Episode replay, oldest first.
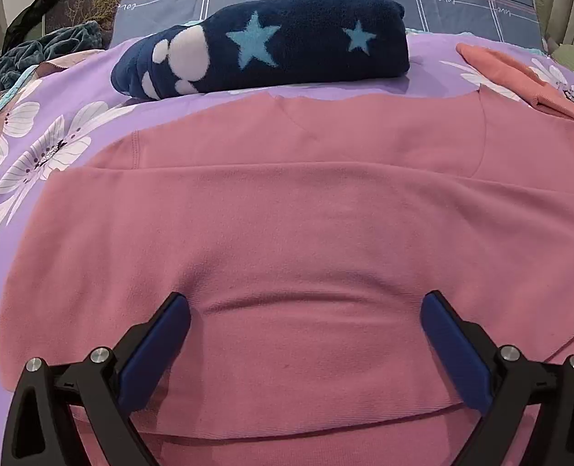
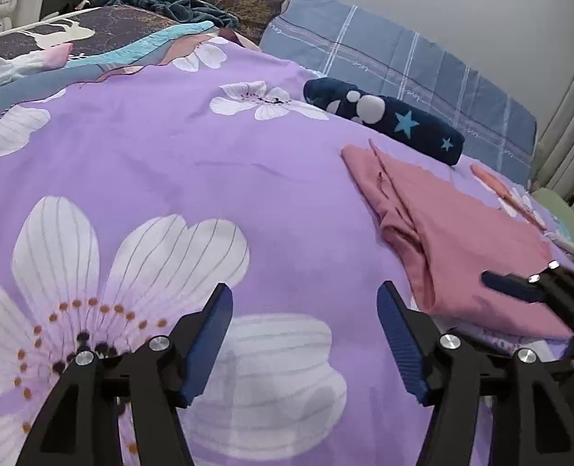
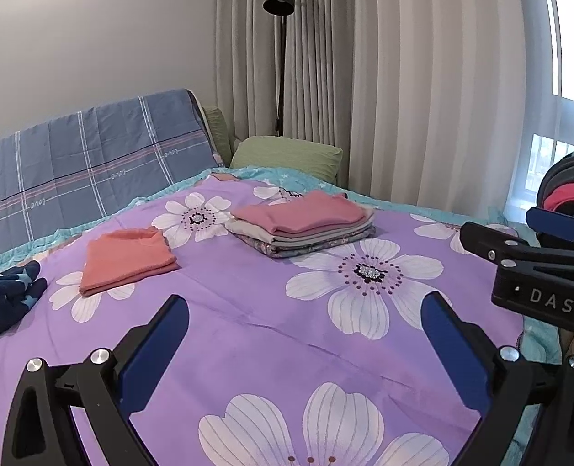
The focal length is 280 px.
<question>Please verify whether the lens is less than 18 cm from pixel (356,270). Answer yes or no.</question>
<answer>no</answer>
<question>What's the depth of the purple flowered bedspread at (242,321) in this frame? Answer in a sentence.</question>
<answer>In camera coordinates, the purple flowered bedspread at (242,321) has a depth of 34 cm.</answer>
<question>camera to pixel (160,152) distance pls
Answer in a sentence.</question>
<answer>From where the picture was taken, pixel (160,152) is about 108 cm away.</answer>
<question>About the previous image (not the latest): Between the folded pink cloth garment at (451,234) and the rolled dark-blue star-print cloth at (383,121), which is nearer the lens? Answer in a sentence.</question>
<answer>Depth-wise, of the rolled dark-blue star-print cloth at (383,121) and the folded pink cloth garment at (451,234), the nearer is the folded pink cloth garment.</answer>
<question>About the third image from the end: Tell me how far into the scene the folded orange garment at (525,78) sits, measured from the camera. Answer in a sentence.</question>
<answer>The camera's distance to the folded orange garment at (525,78) comes out to 21 cm.</answer>
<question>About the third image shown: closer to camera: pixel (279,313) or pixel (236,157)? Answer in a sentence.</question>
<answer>Pixel (279,313) and pixel (236,157) differ in depth, and the closer of them is pixel (279,313).</answer>
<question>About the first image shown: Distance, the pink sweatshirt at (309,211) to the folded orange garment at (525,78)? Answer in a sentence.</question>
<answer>A straight line from the pink sweatshirt at (309,211) to the folded orange garment at (525,78) would be 34 cm long.</answer>
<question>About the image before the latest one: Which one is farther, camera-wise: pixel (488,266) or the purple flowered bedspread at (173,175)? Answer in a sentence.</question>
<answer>Of pixel (488,266) and the purple flowered bedspread at (173,175), the more distant from the viewpoint is pixel (488,266).</answer>
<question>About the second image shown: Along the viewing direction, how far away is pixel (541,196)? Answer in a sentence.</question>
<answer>As far as I can tell, pixel (541,196) is 102 cm from the camera.</answer>
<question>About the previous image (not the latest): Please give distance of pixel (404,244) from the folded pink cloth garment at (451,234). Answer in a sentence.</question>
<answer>Going straight from pixel (404,244) to the folded pink cloth garment at (451,234) covers 10 cm.</answer>
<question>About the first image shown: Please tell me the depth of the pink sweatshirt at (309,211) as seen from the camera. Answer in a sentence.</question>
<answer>The pink sweatshirt at (309,211) sits 12 cm from the camera.</answer>
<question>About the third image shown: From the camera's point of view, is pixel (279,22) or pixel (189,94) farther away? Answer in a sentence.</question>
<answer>Of pixel (189,94) and pixel (279,22), the more remote from the camera is pixel (189,94).</answer>
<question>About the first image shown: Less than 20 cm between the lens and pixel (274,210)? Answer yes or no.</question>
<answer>yes</answer>
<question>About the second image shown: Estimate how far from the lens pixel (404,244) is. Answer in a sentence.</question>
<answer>Pixel (404,244) sits 23 cm from the camera.</answer>
